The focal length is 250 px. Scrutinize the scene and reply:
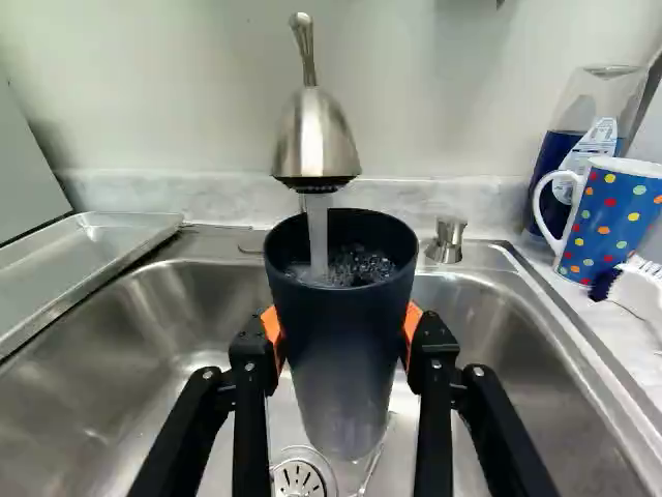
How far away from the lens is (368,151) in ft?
1.316

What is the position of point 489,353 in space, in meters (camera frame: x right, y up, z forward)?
(0.184, -0.117, 0.301)

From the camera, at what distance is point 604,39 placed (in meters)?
0.299

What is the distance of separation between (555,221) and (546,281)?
88mm

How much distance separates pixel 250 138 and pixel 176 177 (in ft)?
0.532

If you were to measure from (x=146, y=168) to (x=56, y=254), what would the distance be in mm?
202

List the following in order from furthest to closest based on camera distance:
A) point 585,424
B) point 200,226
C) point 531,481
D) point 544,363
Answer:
point 200,226, point 544,363, point 585,424, point 531,481

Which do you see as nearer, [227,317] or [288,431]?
[288,431]

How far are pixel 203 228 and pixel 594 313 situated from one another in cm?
58.5

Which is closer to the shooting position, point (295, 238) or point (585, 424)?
point (295, 238)

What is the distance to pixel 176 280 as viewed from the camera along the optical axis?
0.374 metres

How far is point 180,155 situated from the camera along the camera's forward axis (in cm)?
43.9

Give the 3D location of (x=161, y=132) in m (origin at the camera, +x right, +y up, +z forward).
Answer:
(-0.307, 0.217, 0.422)

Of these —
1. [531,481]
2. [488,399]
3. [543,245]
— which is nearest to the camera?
[531,481]

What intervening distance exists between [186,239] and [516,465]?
48.5cm

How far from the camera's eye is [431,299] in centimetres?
32.9

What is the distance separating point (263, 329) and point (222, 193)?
0.395 m

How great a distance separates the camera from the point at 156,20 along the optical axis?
34.3cm

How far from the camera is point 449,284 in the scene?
0.319 metres

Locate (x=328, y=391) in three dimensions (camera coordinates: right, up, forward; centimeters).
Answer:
(-0.5, -6.2, 11.5)

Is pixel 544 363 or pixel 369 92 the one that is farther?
pixel 369 92

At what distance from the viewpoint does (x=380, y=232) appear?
0.436 feet

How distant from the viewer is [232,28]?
34.1 centimetres
